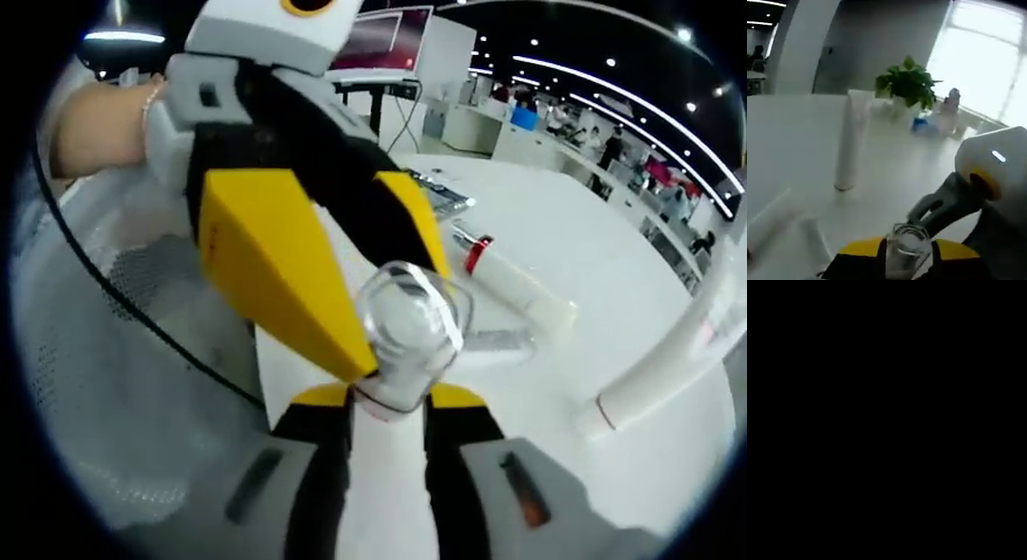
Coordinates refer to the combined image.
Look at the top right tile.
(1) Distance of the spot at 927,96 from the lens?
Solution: 103.6cm
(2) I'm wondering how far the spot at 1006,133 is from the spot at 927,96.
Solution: 98.4cm
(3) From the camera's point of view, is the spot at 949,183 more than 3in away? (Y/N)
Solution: Y
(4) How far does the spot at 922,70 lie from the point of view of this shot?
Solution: 102.4cm
